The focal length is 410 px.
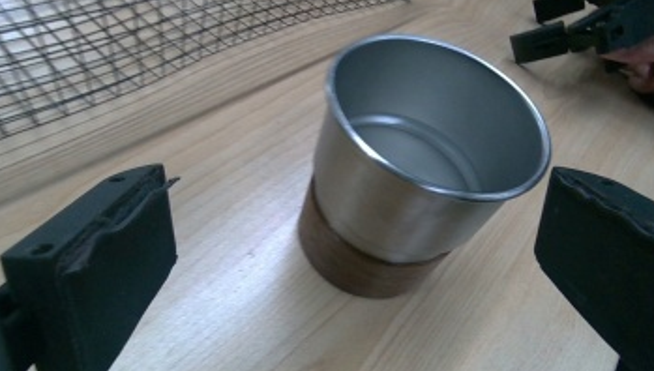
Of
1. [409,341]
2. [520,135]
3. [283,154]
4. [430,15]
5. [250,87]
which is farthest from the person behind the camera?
[430,15]

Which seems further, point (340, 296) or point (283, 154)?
point (283, 154)

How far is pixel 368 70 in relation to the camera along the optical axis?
161mm

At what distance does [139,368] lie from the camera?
14.7cm

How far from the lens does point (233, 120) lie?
0.755ft

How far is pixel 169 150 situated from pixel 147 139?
1.3 cm

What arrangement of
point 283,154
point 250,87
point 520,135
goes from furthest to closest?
1. point 250,87
2. point 283,154
3. point 520,135

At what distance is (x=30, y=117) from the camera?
0.664ft

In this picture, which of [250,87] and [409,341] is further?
[250,87]

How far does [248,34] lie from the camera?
280 mm

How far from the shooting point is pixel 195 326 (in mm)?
160

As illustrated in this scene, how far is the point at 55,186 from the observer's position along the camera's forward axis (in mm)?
183

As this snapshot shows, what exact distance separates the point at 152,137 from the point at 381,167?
0.472 ft

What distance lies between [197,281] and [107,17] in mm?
192

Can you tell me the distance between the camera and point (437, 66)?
168 millimetres

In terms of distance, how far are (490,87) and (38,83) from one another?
225 mm

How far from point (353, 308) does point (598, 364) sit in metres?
0.12

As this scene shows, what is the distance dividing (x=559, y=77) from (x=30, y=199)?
376mm

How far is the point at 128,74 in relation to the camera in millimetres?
234

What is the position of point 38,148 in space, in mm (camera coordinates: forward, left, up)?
(193, 137, 17)

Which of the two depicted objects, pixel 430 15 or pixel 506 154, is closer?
pixel 506 154

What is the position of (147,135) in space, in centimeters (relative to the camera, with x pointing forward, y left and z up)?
(21.1, 9.3, 2.6)

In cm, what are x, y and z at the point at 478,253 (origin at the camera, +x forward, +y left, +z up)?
(20.8, -7.8, -3.5)
